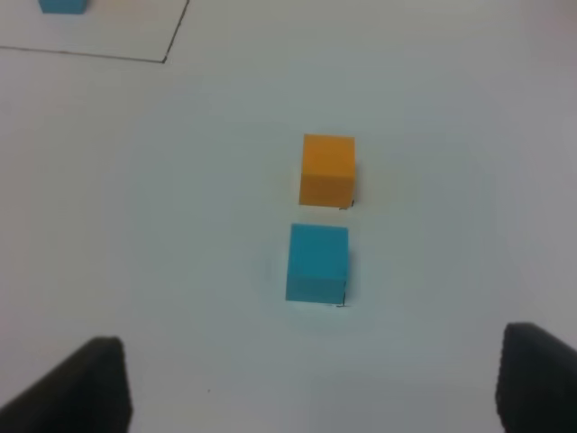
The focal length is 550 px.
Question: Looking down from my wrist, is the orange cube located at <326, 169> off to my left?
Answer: no

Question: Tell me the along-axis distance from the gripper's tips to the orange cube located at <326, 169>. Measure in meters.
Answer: approximately 0.293 meters

